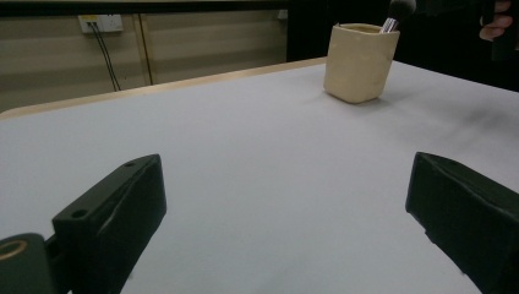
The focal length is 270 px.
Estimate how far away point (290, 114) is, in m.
0.39
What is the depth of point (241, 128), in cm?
34.8
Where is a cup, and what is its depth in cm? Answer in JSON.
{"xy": [361, 50], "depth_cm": 37.9}
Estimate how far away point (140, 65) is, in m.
1.38
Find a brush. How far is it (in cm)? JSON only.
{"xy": [403, 12], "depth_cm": 38.7}
